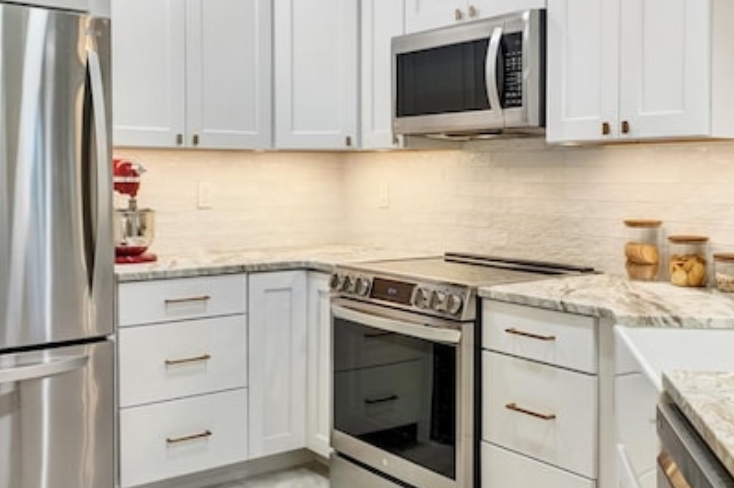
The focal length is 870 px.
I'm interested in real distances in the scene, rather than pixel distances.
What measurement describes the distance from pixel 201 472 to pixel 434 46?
1.91 metres

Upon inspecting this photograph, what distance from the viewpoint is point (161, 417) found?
130 inches

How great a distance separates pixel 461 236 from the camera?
3.73 metres

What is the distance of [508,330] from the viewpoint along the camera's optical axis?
2691mm

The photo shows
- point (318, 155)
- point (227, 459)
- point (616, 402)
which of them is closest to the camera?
point (616, 402)

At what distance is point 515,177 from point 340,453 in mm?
1300

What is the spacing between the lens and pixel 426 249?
391cm

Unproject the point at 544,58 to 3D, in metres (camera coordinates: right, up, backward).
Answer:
(0.60, 0.63, -2.97)

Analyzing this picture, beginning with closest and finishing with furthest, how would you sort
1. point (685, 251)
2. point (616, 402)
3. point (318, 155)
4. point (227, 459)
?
1. point (616, 402)
2. point (685, 251)
3. point (227, 459)
4. point (318, 155)

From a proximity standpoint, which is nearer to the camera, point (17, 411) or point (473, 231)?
point (17, 411)

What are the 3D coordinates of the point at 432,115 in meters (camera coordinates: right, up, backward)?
(0.25, 0.49, -3.31)

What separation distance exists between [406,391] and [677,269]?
100cm

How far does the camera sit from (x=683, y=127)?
2555 mm

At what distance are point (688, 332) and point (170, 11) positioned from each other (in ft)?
7.88

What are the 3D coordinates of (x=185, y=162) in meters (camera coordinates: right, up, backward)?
(-0.80, 0.36, -3.91)

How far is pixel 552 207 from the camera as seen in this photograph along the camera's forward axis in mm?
3340

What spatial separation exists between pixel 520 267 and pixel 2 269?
6.02 feet

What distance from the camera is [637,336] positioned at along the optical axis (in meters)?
2.15

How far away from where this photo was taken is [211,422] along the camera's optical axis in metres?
3.44

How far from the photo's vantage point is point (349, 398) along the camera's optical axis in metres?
3.36

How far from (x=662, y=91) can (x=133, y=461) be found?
2255mm

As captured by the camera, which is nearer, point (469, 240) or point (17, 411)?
point (17, 411)

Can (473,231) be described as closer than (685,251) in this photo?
No
